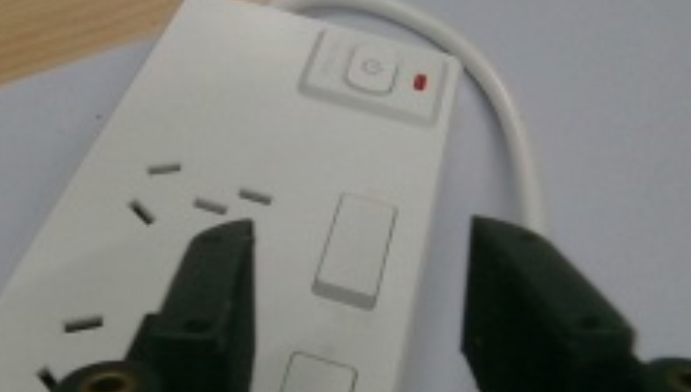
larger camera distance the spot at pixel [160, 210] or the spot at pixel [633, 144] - The spot at pixel [633, 144]
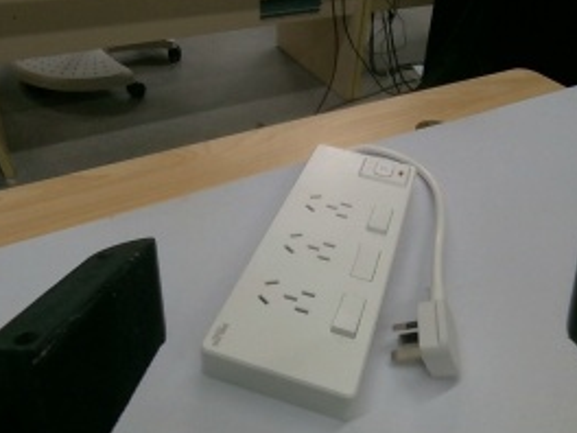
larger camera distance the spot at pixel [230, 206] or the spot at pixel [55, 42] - The spot at pixel [55, 42]
